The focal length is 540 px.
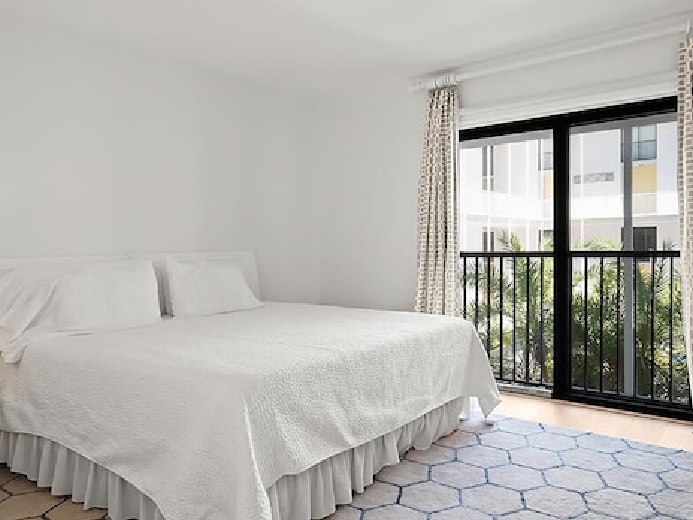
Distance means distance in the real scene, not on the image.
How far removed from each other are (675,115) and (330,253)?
113 inches

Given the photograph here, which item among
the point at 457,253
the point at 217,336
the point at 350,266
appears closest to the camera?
the point at 217,336

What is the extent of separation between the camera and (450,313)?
3890 millimetres

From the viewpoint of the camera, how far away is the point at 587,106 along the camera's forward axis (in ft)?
11.1

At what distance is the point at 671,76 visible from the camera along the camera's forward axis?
9.91 feet

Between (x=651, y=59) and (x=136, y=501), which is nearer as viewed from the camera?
(x=136, y=501)

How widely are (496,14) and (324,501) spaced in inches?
106

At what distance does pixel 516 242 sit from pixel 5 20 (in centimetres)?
362

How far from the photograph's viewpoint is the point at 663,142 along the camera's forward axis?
3469mm

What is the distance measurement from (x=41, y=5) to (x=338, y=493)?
2.91 metres

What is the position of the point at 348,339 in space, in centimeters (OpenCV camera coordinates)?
(2, 37, 249)

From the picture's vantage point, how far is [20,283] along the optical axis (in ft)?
9.67

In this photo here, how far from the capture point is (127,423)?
6.88 ft

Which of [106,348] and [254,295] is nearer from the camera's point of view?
[106,348]

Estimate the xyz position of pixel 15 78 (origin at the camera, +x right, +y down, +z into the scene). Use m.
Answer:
(-1.83, -1.01, 3.15)

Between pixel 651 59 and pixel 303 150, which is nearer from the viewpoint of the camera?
pixel 651 59

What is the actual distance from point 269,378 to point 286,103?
3318 millimetres

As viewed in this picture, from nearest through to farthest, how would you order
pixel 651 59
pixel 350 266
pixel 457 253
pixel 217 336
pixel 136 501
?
pixel 136 501, pixel 217 336, pixel 651 59, pixel 457 253, pixel 350 266

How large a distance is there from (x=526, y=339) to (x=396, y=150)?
73.4 inches

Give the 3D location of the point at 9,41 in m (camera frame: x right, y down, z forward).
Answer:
(-1.85, -1.21, 3.13)

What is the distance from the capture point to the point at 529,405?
11.6ft

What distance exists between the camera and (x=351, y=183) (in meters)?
4.65

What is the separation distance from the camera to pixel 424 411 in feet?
8.72
